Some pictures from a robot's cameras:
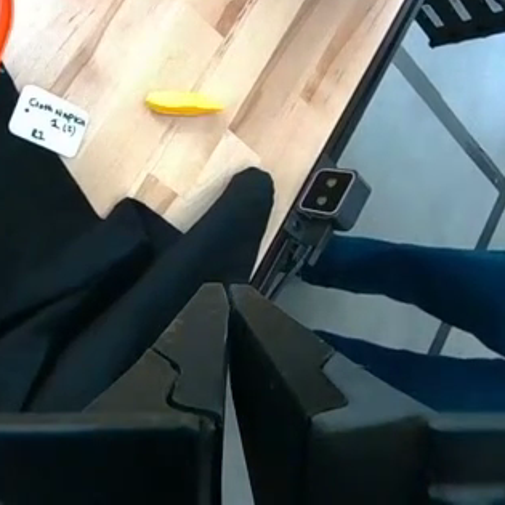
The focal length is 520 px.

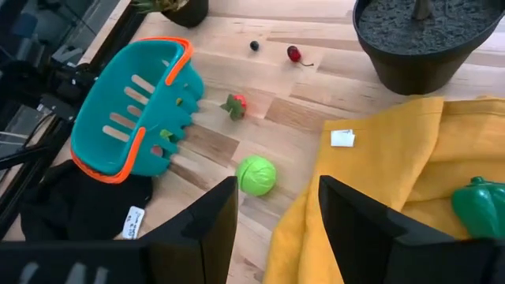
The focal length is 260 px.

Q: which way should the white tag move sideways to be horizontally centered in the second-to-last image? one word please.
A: right
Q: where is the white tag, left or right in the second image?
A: right
